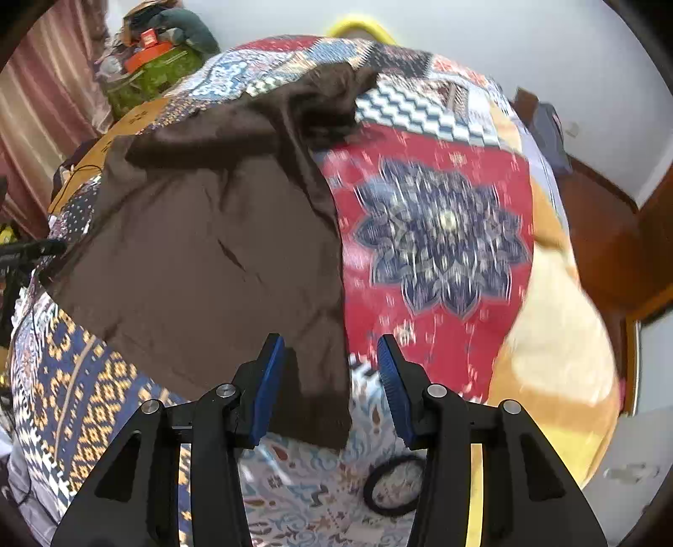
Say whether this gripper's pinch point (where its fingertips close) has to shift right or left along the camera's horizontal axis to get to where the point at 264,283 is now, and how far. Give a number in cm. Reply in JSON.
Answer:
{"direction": "left", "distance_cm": 3.8}

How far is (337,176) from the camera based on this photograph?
0.166 meters

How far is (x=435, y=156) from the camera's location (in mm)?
179

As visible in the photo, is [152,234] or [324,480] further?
[152,234]

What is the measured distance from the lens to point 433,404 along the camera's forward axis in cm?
6.8

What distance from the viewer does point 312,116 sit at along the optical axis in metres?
0.177

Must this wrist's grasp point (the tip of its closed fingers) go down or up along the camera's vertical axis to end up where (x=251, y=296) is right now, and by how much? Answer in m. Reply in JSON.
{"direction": "up", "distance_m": 0.027}

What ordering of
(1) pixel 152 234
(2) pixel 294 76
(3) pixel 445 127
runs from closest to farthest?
(1) pixel 152 234 → (3) pixel 445 127 → (2) pixel 294 76

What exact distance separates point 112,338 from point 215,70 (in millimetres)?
678

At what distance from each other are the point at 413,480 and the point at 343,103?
278 millimetres

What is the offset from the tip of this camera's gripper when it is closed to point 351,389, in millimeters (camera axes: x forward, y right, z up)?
(2, 12, -23)

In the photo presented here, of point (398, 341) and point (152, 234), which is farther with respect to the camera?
point (152, 234)

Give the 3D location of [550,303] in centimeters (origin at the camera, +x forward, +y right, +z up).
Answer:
(12.5, 14.8, -1.6)

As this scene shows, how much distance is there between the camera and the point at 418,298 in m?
0.149

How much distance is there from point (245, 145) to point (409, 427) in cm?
20.4

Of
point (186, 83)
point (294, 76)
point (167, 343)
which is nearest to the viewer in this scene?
point (167, 343)

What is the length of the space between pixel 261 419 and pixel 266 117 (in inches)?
7.65

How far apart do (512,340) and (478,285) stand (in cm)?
4.4

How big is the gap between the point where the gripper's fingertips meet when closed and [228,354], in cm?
5.7

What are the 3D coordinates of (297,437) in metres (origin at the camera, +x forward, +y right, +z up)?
(0.114, -0.016, -0.080)

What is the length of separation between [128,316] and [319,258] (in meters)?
0.135

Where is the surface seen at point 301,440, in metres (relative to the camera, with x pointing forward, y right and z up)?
(0.113, -0.013, -0.082)

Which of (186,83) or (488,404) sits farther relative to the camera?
(186,83)

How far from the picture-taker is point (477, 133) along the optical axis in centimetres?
18.6

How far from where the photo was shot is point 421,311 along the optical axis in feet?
0.485

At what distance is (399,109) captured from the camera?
218mm

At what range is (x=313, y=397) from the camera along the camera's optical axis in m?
0.122
